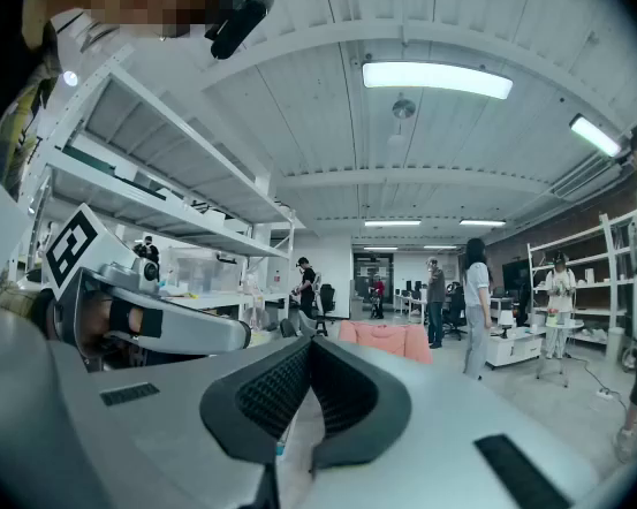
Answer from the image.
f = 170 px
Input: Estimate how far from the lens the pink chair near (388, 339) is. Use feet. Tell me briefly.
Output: 3.8 feet, roughly.
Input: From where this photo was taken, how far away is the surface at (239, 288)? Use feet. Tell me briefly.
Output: Roughly 4.2 feet from the viewpoint.
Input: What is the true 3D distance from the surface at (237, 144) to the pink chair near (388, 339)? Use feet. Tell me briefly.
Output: Best guess: 8.2 feet.
